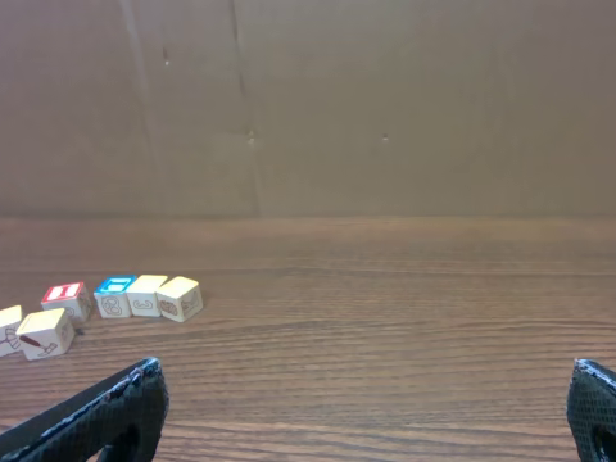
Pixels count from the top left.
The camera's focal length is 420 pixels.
Q: What width must the gripper clear to close on the plain whitish cube seen at (x=179, y=295)? [inches] Digits only.
A: 1.5
